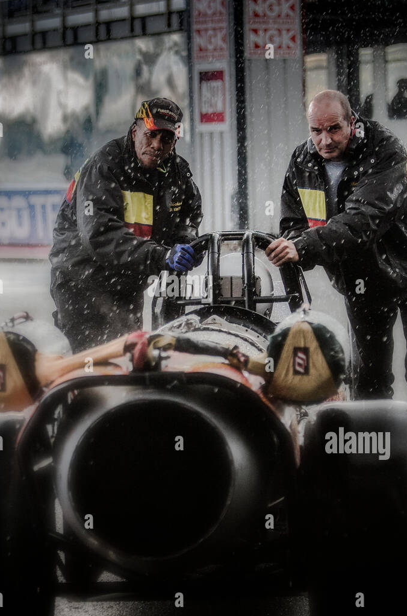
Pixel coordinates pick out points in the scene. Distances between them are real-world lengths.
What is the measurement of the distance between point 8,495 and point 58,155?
17.1 metres

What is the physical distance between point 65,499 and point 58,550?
193mm

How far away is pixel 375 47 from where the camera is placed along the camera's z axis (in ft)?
52.8

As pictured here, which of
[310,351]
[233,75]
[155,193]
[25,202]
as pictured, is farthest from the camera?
[25,202]

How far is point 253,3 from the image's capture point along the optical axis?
36.5 feet

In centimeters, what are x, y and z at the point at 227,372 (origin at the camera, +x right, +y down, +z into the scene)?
(6, 15, 206)

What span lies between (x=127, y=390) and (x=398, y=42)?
605 inches

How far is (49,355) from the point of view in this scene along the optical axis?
218 centimetres

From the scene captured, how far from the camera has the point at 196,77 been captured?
37.6 feet

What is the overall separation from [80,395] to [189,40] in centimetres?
1004

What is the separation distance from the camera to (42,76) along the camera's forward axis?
18.7 meters

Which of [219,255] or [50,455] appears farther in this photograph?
[219,255]

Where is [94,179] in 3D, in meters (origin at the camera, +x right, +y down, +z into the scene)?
(-0.44, -0.52, 3.58)

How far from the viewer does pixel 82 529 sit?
6.87 feet

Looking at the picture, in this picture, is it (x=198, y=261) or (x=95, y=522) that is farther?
(x=198, y=261)

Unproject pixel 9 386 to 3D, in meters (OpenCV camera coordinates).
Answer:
(-0.46, 0.19, 2.11)

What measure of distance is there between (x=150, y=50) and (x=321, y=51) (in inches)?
129

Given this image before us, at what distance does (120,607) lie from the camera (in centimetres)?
286

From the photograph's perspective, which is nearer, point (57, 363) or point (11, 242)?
point (57, 363)

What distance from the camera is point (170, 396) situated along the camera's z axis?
2.04m

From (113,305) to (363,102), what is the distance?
13.2 metres

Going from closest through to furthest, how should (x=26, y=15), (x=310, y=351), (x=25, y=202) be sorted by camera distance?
(x=310, y=351) → (x=25, y=202) → (x=26, y=15)

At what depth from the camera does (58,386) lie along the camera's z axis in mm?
2010
